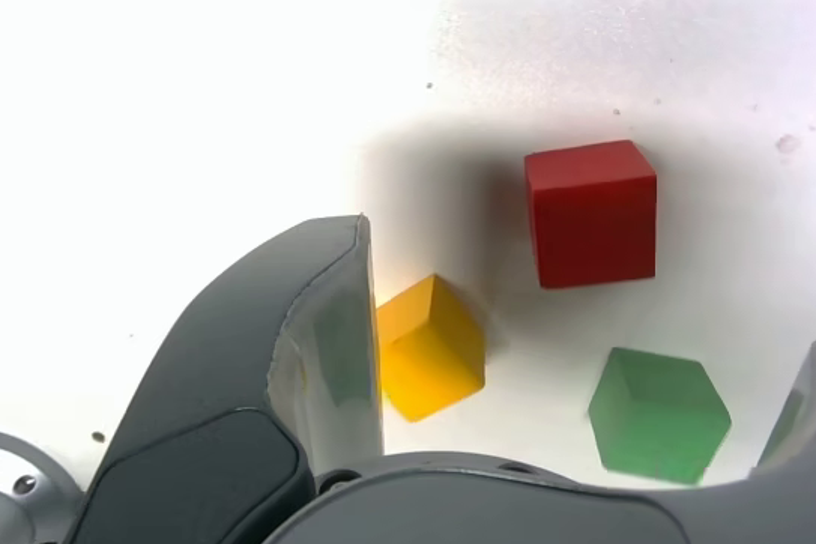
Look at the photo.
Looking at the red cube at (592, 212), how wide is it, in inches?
About 1.6 inches
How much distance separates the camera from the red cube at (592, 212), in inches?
About 7.8 inches
